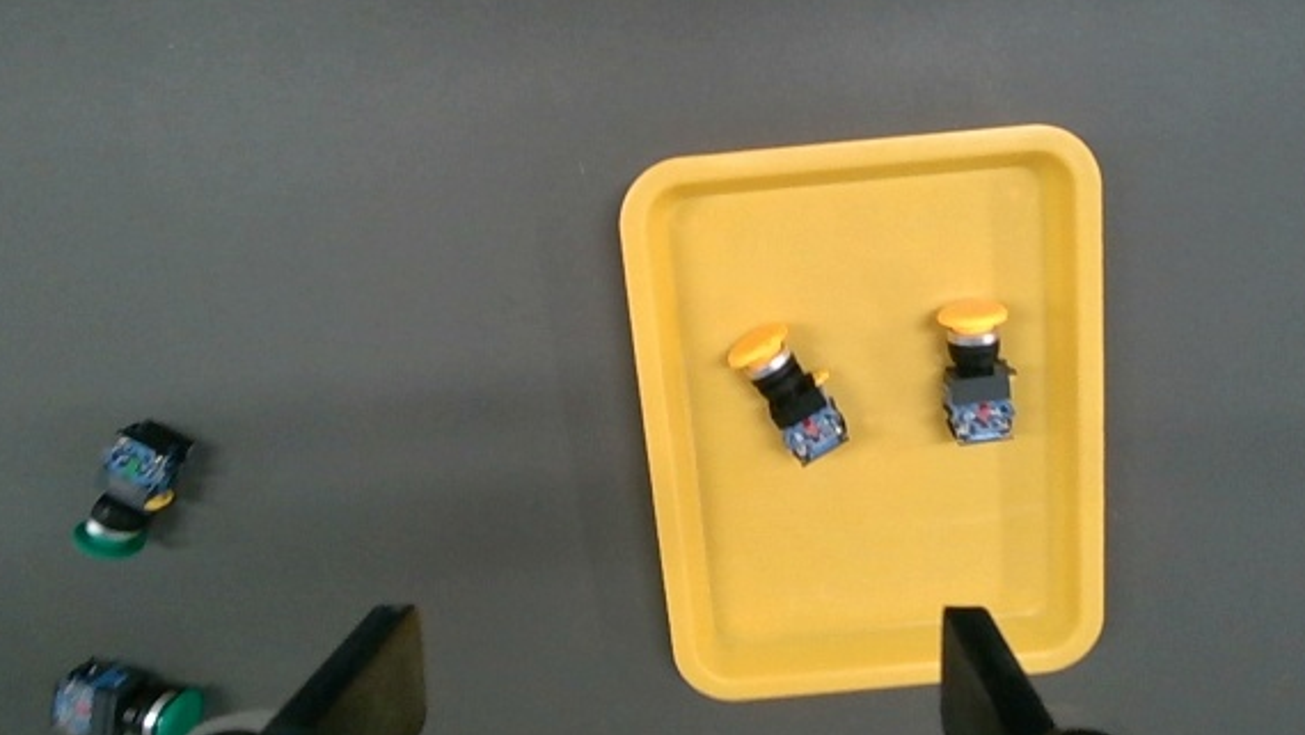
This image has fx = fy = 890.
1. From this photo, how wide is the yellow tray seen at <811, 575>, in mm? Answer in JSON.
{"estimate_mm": 268}
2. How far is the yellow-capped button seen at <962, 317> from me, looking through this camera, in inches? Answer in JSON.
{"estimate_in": 19.9}
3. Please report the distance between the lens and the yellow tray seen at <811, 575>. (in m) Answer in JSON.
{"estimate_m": 0.567}
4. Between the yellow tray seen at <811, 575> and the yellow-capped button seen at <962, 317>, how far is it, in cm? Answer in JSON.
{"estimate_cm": 19.3}
